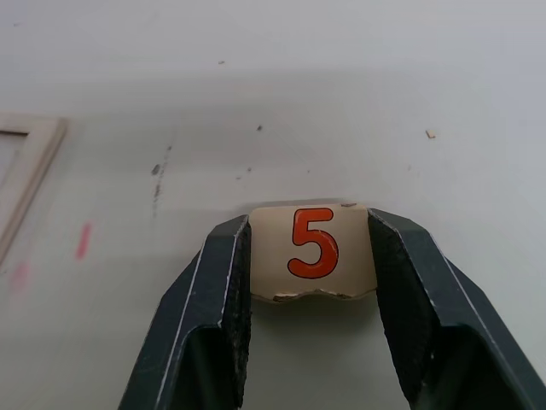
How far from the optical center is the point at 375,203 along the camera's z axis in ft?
0.361

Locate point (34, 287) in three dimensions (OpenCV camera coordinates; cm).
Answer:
(-7.2, 2.5, 10.0)

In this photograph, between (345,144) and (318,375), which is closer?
(318,375)

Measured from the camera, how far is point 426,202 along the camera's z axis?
0.110 meters

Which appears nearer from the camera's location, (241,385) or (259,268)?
(241,385)

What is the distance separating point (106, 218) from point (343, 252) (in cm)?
7.7

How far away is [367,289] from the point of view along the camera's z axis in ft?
0.287

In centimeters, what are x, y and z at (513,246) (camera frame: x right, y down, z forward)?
(7.4, 1.3, 10.2)

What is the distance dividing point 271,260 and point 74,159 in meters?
0.082

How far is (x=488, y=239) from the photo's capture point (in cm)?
10.3

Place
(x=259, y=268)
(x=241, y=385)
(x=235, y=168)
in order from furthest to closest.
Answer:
(x=235, y=168), (x=259, y=268), (x=241, y=385)

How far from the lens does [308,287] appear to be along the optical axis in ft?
0.291

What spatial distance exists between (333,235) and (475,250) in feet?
0.149

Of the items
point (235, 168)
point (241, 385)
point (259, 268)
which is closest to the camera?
point (241, 385)

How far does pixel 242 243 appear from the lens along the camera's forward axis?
0.085 meters

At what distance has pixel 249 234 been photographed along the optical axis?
96mm

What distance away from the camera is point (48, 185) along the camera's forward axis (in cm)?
11.4

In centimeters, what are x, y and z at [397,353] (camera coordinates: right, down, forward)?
(2.7, 3.2, 7.1)

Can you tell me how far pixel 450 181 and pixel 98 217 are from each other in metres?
0.119

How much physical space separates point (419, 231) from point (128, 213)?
0.289 feet

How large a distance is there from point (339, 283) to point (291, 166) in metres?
0.046

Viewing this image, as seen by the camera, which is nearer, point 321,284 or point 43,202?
point 321,284

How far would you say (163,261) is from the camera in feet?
0.337
